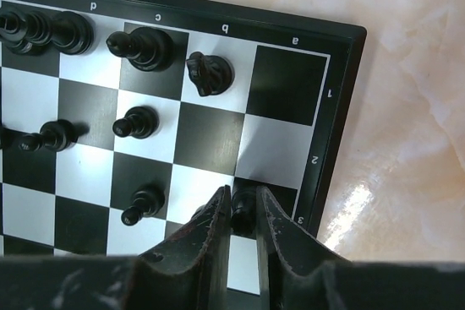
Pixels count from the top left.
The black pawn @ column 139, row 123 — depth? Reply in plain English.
In camera coordinates, the black pawn @ column 139, row 123 has a depth of 0.151 meters.
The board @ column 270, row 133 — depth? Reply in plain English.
In camera coordinates, the board @ column 270, row 133 has a depth of 0.157 meters.
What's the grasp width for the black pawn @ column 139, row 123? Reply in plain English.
The width of the black pawn @ column 139, row 123 is 0.014 meters.
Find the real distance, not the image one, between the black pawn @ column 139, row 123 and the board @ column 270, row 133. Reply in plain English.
Measured point to point, the black pawn @ column 139, row 123 and the board @ column 270, row 133 are 0.061 meters apart.
